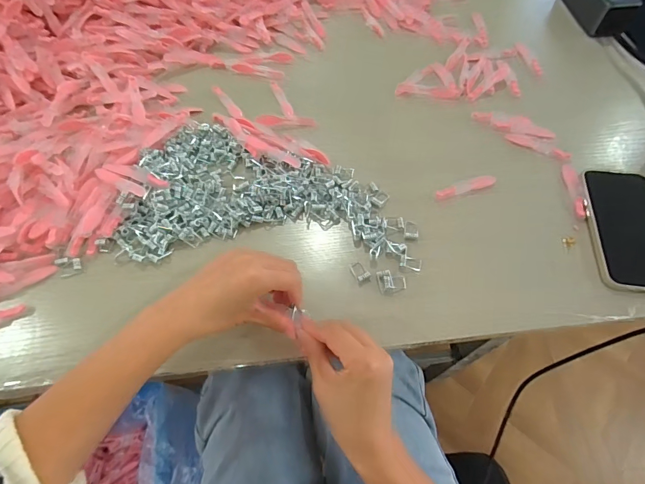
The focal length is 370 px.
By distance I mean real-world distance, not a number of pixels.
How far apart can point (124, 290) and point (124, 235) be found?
61mm

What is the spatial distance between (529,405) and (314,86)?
968 millimetres

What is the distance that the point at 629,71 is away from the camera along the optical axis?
0.53 m

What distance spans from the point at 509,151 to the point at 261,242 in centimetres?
32.3

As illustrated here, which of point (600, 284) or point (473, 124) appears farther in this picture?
point (473, 124)

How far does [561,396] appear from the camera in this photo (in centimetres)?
97.2

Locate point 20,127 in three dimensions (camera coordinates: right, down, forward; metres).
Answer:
(-0.396, -0.149, 0.490)

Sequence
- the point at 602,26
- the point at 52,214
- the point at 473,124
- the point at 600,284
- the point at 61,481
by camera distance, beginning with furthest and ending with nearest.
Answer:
the point at 602,26 → the point at 473,124 → the point at 52,214 → the point at 600,284 → the point at 61,481

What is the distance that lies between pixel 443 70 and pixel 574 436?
0.96 m

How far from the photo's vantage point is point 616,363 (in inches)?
39.79

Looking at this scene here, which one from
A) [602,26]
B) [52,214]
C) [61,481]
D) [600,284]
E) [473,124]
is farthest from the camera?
[602,26]

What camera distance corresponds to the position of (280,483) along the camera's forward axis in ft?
1.26

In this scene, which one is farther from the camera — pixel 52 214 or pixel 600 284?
pixel 52 214

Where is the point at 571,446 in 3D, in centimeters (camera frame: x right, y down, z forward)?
(62.3, 51.2, 93.7)

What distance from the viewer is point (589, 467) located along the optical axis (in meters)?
0.92

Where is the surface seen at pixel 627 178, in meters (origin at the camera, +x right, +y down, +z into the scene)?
(0.331, -0.068, 0.406)

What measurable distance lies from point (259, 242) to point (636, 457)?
1.15m

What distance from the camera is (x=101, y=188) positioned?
16.22 inches

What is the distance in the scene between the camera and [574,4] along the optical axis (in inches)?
23.18

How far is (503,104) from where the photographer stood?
1.657 feet

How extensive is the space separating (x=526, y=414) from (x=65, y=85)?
120.1cm

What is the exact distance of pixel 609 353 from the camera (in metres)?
1.02

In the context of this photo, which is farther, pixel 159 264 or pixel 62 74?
pixel 62 74
